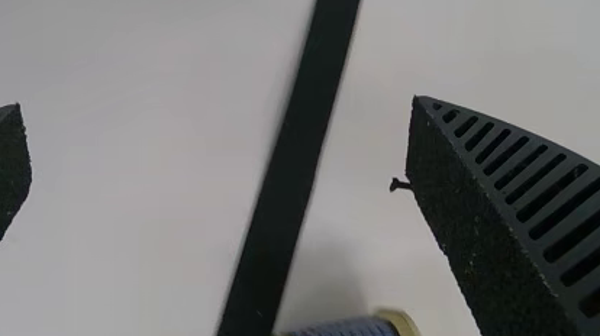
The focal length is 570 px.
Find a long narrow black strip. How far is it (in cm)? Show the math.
Pixel: (247, 322)
Edge pixels: (268, 165), (314, 178)
Span in the image = sqrt((314 - 268)^2 + (178 - 165)^2) = 48 px
Real span: about 2.2 cm
Depth = focal length * real span / span in the image = 570 * 2.2 / 48 = 26.1 cm
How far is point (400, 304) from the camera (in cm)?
26.0
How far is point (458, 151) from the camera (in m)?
0.10
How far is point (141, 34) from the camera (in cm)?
26.9
